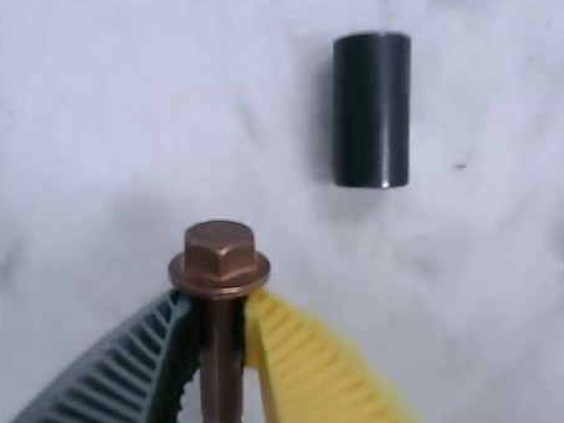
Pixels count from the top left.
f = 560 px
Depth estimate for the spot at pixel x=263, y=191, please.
around 14.7 centimetres
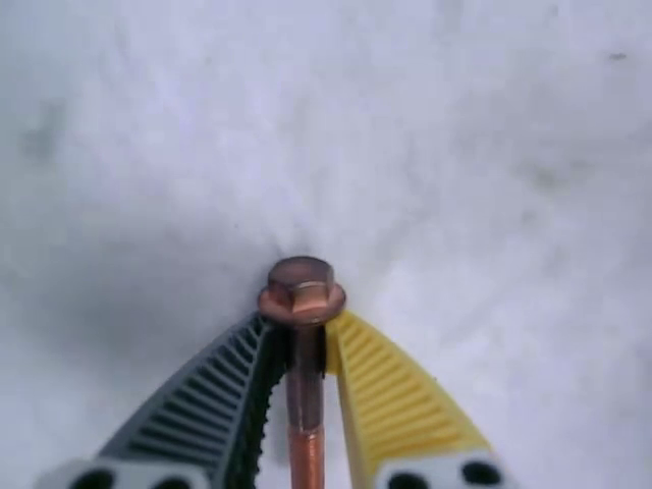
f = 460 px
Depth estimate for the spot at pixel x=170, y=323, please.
around 12.4 centimetres
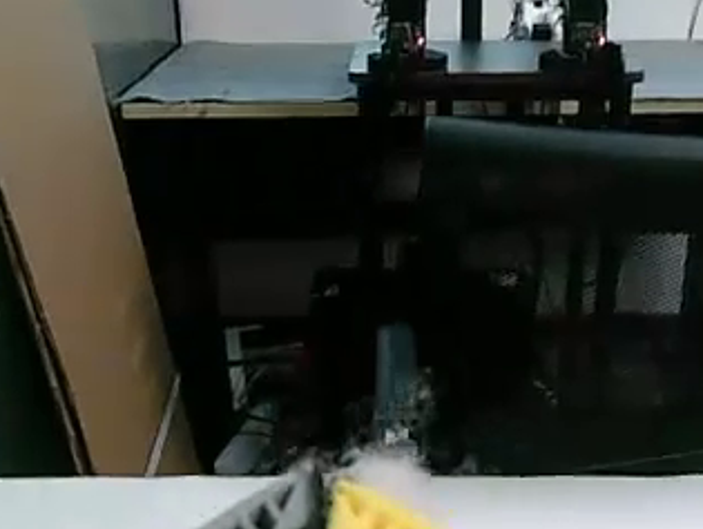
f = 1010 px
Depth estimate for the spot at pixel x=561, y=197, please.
around 65.2 centimetres
